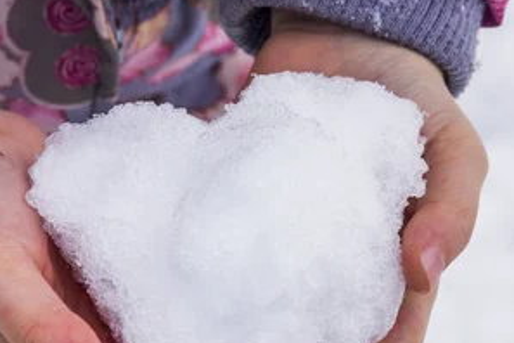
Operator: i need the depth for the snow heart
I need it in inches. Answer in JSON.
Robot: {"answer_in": 15.6}
